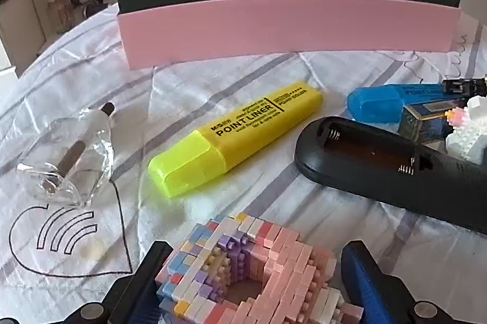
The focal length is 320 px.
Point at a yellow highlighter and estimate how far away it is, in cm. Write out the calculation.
Pixel: (237, 138)
Edge pixels: (222, 115), (250, 157)
Size in pixels = √((250 - 222)² + (157 - 115)²) = 50 px
True size ≈ 2.5 cm
Depth = focal length × true size / size in pixels = 320 × 2.5 / 50 = 16.0 cm
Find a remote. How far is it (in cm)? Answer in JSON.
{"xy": [420, 180], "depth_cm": 13.1}
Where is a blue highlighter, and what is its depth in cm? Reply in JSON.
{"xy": [389, 99], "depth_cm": 17.1}
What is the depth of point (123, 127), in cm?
17.2
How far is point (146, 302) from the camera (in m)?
0.084
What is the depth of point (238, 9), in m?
0.203
